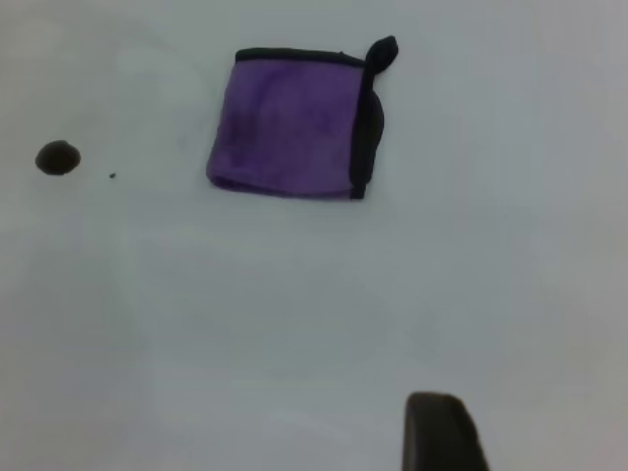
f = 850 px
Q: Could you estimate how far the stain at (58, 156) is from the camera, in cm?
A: 59.3 cm
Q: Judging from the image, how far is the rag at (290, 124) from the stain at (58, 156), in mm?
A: 166 mm
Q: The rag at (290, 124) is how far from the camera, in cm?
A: 59.4 cm
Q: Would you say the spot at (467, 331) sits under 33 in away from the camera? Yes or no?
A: yes
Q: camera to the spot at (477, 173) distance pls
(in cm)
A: 57.8 cm
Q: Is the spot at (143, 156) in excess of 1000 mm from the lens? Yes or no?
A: no
